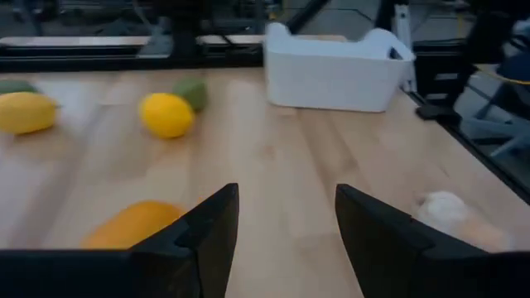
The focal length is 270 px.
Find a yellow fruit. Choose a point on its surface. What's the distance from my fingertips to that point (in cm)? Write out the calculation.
Where the fingertips would meet: pixel (291, 198), depth ≈ 11.0 cm
Yellow fruit: pixel (166, 112), depth ≈ 30.0 cm
Ahead = object depth - fingertip depth = 30.0 - 11.0 = 19.0 cm
Right of the fingertips ≈ -12.2 cm
Down from the fingertips ≈ -6.3 cm
Distance = sqrt(ahead^2 + right^2 + down^2) = sqrt(19.0^2 + (-12.2)^2 + (-6.3)^2) = 23.4 cm
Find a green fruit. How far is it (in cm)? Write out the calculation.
Position in the image: (190, 88)
Edges: (180, 81), (206, 102)
Size in pixels = sqrt((206 - 180)^2 + (102 - 81)^2) = 33 px
Actual size ≈ 4.3 cm
Depth = focal length * actual size / size in pixels = 270 * 4.3 / 33 = 35.2 cm
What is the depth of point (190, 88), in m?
0.354
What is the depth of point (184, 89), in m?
0.351
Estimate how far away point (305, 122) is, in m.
0.362
